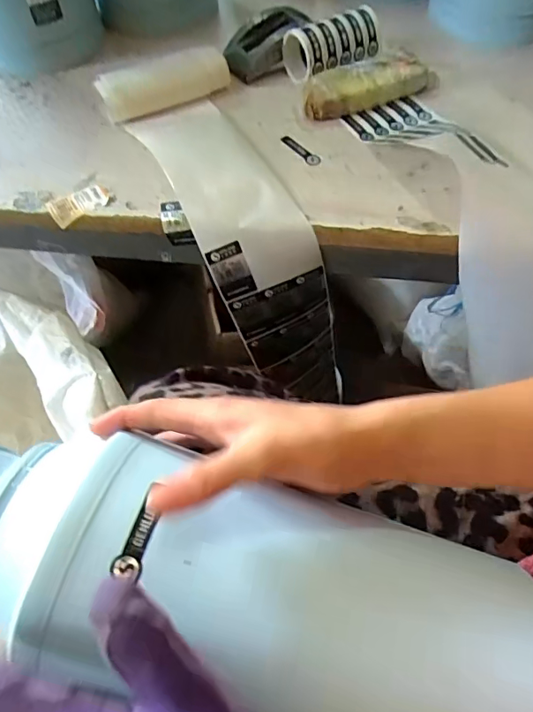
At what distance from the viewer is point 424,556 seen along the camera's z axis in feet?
0.954

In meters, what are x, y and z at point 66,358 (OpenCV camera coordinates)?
(-0.187, 0.002, 0.468)

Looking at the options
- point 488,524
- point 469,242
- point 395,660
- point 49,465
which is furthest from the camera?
point 469,242

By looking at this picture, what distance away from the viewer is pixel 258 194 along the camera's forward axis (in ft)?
1.526

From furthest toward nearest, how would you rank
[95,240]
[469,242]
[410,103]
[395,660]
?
[410,103], [95,240], [469,242], [395,660]

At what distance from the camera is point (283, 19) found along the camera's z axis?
56.1 cm

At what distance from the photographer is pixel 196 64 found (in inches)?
21.40

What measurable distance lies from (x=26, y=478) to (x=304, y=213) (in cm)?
31.3

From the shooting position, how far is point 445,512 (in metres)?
0.381

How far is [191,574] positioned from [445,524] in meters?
0.213

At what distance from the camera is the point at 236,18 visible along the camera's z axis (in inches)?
26.03

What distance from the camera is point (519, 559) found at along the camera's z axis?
14.57 inches

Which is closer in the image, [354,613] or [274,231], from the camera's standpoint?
[354,613]

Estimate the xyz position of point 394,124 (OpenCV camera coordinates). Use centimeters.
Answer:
(13.5, -24.3, 52.5)

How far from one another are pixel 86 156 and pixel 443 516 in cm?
46.9

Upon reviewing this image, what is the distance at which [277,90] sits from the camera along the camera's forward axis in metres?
0.566

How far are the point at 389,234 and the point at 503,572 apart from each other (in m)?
0.281

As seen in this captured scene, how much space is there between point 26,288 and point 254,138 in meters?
0.633

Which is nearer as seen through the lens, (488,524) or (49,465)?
(49,465)

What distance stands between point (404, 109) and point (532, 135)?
0.134 meters

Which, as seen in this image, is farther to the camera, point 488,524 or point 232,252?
point 232,252

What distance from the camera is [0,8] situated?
0.532 meters

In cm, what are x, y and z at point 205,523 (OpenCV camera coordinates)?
(-3.2, 8.8, 26.4)
